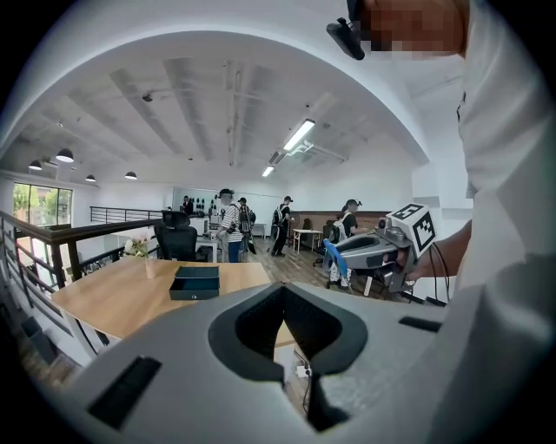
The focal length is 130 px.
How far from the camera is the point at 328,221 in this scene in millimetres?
3416

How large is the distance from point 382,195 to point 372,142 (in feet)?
4.11

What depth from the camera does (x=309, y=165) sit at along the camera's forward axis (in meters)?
4.58

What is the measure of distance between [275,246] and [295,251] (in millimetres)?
813

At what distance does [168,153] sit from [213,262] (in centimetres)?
605.3

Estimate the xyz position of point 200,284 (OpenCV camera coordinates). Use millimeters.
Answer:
(-436, 360, 621)

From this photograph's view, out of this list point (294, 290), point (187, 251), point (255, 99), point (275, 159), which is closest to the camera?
point (294, 290)

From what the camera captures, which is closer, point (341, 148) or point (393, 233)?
point (393, 233)

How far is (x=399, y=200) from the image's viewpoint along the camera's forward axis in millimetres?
1958

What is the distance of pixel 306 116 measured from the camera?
2.34 metres

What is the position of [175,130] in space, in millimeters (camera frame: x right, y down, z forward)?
(-3358, -2912, 3076)

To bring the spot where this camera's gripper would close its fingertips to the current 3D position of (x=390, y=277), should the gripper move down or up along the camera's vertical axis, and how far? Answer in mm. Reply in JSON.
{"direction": "down", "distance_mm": 52}

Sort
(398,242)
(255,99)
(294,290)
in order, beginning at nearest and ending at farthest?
(294,290), (398,242), (255,99)

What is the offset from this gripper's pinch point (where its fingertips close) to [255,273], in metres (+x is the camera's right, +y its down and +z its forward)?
(-0.176, 0.337, 0.797)

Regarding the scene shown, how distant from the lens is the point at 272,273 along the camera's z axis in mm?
2594

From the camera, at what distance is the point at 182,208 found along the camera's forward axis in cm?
511.5

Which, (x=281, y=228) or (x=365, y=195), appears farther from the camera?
(x=281, y=228)

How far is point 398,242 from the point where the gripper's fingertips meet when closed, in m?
0.20

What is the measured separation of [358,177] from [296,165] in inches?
101.29

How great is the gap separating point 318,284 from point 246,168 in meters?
5.43

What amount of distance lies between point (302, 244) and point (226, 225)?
12.252 ft

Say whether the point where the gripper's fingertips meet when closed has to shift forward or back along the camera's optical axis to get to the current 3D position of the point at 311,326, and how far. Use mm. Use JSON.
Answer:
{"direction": "back", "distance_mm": 38}

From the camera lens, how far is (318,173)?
4277 millimetres

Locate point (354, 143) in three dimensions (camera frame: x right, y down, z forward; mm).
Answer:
(1911, -1939, 2759)

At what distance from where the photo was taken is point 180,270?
2.091 feet

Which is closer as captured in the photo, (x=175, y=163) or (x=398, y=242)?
(x=398, y=242)

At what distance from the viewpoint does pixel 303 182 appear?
516.1 centimetres
